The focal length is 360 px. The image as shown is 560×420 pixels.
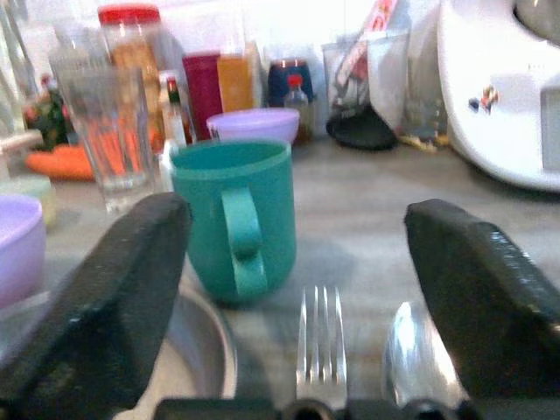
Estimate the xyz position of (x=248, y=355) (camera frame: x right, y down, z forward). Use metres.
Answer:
(-0.016, 0.076, 0.182)

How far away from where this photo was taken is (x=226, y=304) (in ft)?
0.723

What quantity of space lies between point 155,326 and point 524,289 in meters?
0.069

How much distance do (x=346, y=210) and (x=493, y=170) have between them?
0.137 meters

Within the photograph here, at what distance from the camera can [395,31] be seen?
52.1 cm

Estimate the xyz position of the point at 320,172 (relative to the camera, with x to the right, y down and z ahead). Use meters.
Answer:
(0.052, -0.042, 0.454)

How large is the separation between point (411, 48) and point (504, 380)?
565 millimetres

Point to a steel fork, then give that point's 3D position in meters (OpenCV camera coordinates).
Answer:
(320, 346), at (0.021, 0.071, 0.179)

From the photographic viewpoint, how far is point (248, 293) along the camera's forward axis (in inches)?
6.61

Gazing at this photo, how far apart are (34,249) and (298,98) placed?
0.447 meters

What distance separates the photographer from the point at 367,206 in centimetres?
34.5

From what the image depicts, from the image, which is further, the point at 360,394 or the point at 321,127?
the point at 321,127

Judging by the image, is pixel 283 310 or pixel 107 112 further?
pixel 107 112

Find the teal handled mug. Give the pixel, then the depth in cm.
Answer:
(234, 214), 16.6 cm

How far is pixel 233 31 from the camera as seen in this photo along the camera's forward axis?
652 mm

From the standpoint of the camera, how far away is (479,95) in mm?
342

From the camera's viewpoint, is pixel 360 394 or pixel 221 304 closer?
pixel 360 394

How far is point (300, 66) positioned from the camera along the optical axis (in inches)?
22.61

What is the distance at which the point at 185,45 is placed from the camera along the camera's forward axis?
2.248ft
